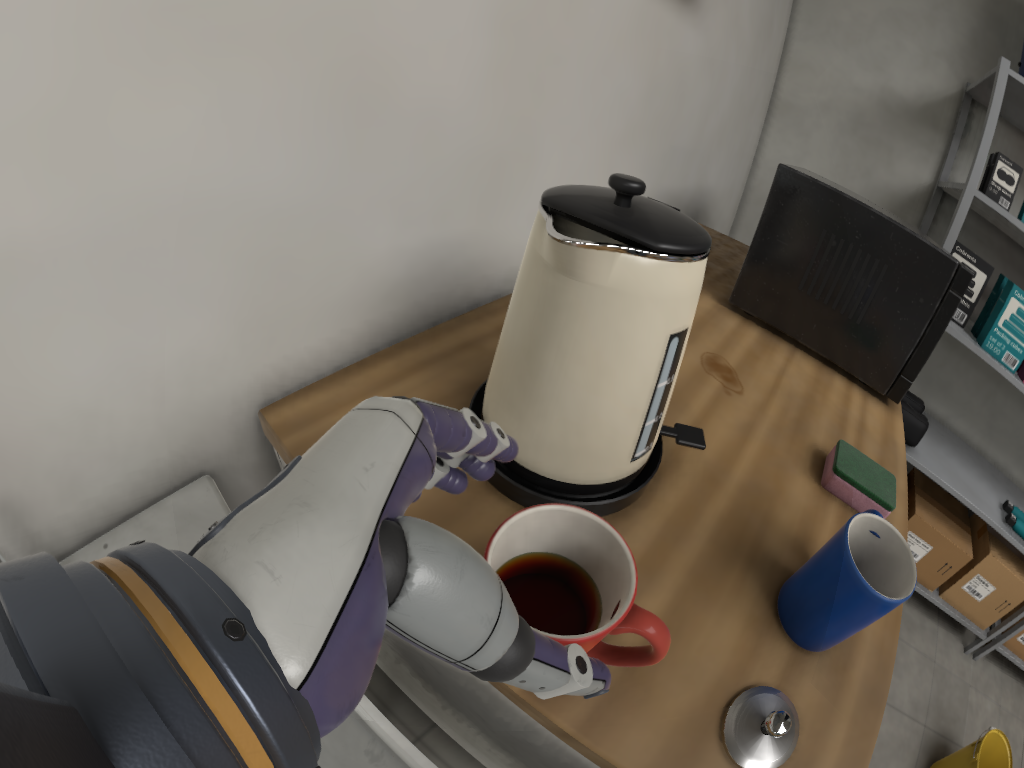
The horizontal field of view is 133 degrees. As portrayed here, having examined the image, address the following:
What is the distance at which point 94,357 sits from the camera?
0.226 metres

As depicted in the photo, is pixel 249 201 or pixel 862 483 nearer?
pixel 249 201

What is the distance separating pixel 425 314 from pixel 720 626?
44.0 cm

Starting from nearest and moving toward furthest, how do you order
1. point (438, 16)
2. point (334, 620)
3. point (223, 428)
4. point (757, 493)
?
point (334, 620) → point (438, 16) → point (223, 428) → point (757, 493)

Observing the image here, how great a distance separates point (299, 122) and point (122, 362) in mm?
231

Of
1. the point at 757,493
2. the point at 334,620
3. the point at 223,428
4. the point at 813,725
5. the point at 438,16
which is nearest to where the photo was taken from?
the point at 334,620

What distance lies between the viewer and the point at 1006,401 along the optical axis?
933 millimetres

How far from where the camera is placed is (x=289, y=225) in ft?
1.041

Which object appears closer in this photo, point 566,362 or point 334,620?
point 334,620

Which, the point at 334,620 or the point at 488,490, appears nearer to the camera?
the point at 334,620

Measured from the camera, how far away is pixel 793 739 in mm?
192

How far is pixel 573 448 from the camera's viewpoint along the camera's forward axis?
308 mm

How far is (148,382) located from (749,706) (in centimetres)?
51.3

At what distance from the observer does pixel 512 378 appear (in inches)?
12.31

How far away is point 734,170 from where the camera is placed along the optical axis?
1.222 metres

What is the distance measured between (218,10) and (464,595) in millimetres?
356

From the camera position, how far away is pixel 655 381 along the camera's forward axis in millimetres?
285

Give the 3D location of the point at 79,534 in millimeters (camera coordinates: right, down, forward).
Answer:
(-403, 140, 253)

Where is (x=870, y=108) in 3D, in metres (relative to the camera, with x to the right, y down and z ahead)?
(1.247, -0.958, 0.961)

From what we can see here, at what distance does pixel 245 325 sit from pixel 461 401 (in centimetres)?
21.6

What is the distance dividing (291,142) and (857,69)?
1.767 metres

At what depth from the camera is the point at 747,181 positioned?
1.419 metres

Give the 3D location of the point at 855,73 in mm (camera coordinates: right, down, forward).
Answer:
(1197, -1082, 932)
